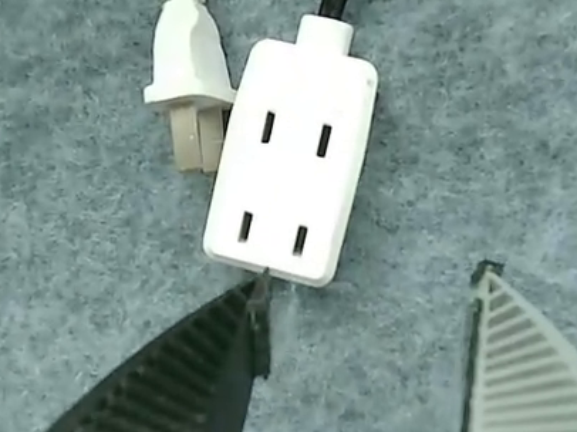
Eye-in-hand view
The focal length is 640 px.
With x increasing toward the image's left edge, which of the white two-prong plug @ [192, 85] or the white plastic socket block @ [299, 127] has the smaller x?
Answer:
the white plastic socket block
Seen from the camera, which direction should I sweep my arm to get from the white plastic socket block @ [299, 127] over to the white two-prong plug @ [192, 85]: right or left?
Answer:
left
